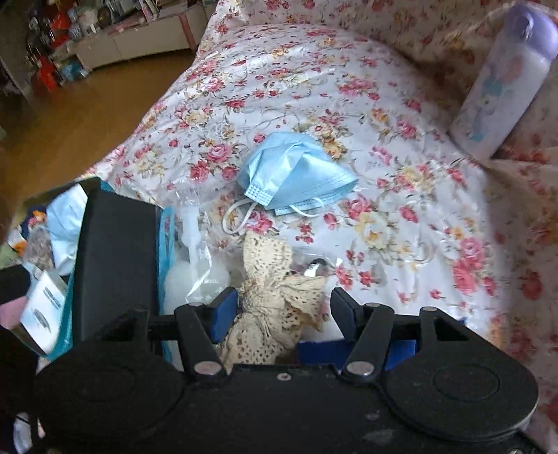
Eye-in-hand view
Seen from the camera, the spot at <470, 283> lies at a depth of 166 millimeters.
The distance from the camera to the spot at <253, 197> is 180 millimeters.
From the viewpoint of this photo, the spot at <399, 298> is 169 millimeters away.
